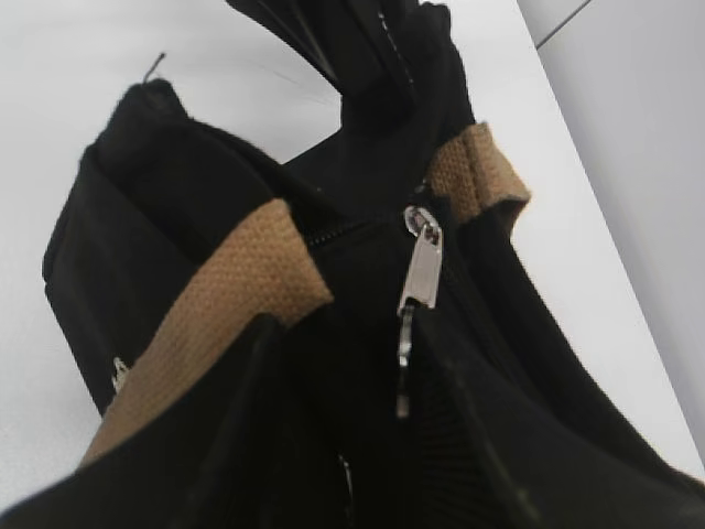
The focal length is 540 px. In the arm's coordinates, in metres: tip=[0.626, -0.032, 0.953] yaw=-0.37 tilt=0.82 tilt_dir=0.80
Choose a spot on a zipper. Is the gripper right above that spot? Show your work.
Zipper: pixel (364, 226)
Going straight down, the gripper lands at: (349, 358)
Error right in the image ≈ -0.001 m
Error up in the image ≈ 0.027 m
Image right, in the arm's axes = (cos(yaw), sin(yaw)) = (cos(-0.37), sin(-0.37)) = (0.932, -0.362)
Image up, in the arm's axes = (-sin(yaw), cos(yaw)) = (0.362, 0.932)
Move = error right × image right + error up × image up = -0.001 × (0.932, -0.362) + 0.027 × (0.362, 0.932) = (0.009, 0.026) m
New position = tip + move = (0.626, -0.032) + (0.009, 0.026) = (0.635, -0.006) m
Distance to move = √(0.009² + 0.026²) = 0.028 m
Lined up (within 0.02 m)? 0.028 ≥ 0.02, so no
